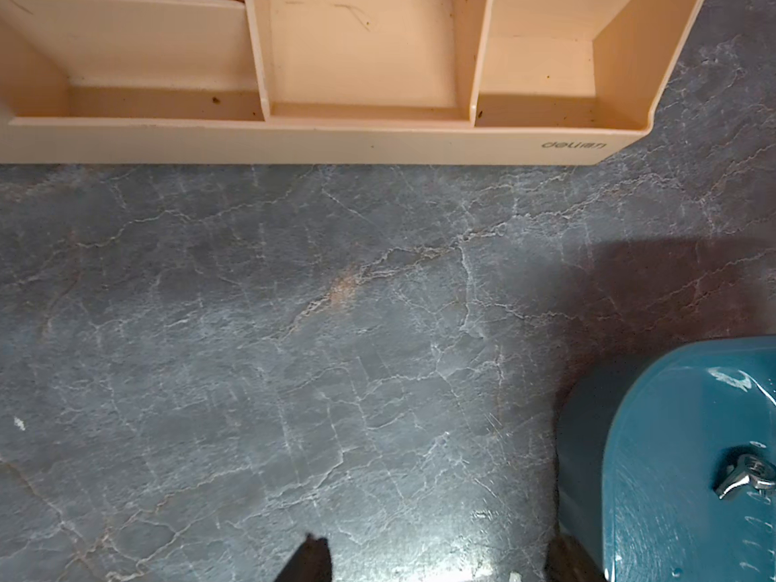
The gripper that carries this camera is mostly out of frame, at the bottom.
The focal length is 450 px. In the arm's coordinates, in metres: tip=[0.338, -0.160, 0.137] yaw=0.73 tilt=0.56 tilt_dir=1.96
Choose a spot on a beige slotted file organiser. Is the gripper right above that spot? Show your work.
Beige slotted file organiser: at (11, 33)
Going straight down, the gripper lands at: (383, 430)
Error right in the picture ≈ -0.128 m
Error up in the picture ≈ 0.137 m
Picture right, in the arm's axes = (cos(yaw), sin(yaw)) = (cos(0.73), sin(0.73)) = (0.745, 0.667)
Picture up, in the arm's axes = (-sin(yaw), cos(yaw)) = (-0.667, 0.745)
Move = error right * picture right + error up * picture up = -0.128 * (0.745, 0.667) + 0.137 * (-0.667, 0.745) = (-0.187, 0.017) m
New position = tip + move = (0.338, -0.160) + (-0.187, 0.017) = (0.151, -0.143) m
Length of the move = sqrt((-0.187)^2 + 0.017^2) = 0.188 m
Lined up (within 0.02 m)? 0.188 >= 0.02, so no
